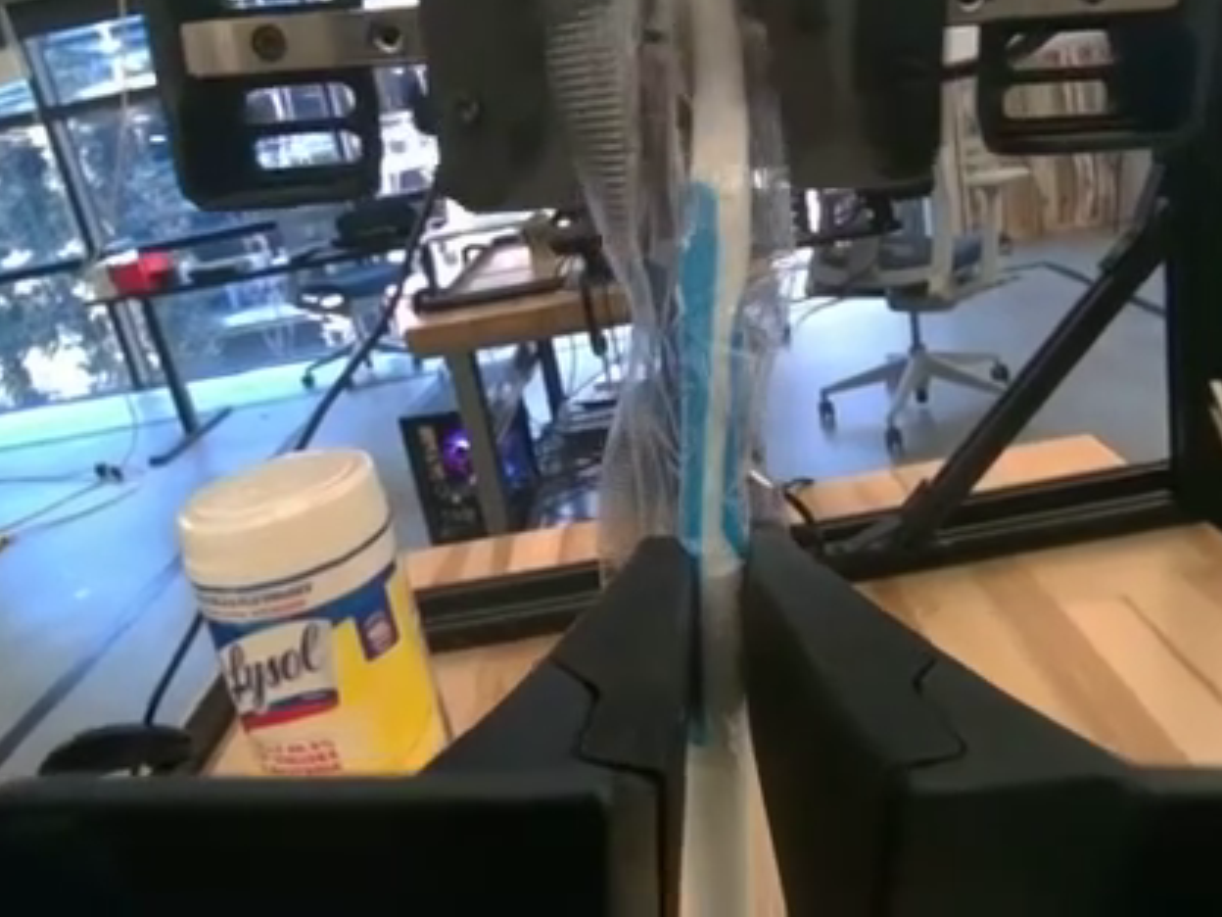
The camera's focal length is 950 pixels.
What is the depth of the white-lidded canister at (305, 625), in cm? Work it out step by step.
Physical size ≈ 9.8 cm
Opposite edges: (219, 649), (412, 596)
Size in pixels = √((412 − 219)² + (649 − 596)²) = 200 px
Distance from the camera = focal length × physical size ÷ size in pixels = 950 × 9.8 ÷ 200 = 46.5 cm
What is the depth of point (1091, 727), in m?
0.515
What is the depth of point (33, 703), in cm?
255.6
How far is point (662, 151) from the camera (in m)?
0.106
